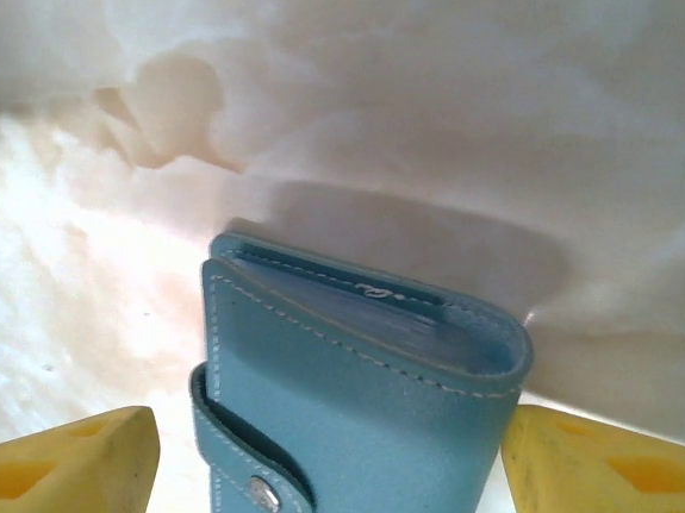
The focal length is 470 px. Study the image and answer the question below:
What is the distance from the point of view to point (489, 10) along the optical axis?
0.077 metres

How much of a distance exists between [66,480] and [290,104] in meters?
0.076

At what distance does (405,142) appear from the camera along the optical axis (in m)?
0.091

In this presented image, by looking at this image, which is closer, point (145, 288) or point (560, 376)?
point (560, 376)

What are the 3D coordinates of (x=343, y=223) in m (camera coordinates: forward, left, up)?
(0.103, 0.000, 0.007)

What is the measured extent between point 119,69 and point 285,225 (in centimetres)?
5.6

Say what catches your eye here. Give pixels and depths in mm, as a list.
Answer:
- card holder [352, 413]: 92 mm

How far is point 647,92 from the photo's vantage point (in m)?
0.073

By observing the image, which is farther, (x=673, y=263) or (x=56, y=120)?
(x=56, y=120)

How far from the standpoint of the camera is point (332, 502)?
0.105 metres

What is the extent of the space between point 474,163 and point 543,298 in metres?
0.030

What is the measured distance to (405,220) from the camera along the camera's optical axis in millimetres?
98

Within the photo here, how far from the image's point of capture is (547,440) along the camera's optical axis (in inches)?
3.05

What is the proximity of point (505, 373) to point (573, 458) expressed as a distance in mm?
19

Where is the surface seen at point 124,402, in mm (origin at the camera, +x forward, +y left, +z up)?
(169, 80, -54)

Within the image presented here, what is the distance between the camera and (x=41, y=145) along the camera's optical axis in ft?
0.434

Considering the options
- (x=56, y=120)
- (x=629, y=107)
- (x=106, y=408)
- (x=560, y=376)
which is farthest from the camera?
(x=106, y=408)

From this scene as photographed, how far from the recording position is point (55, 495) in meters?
0.061
